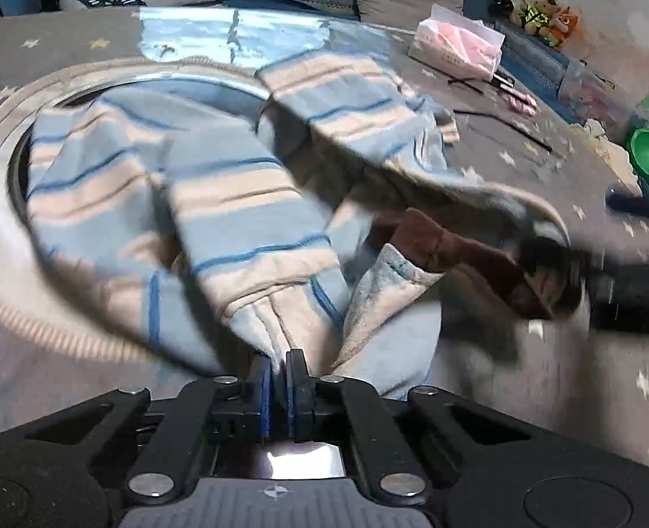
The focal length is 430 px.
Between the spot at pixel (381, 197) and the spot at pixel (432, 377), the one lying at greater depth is the spot at pixel (381, 197).
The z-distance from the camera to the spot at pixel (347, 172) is twenty-eight centimetres.
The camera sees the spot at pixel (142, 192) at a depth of twenty-three centimetres.
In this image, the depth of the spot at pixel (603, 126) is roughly one hundred fifty-seven centimetres.
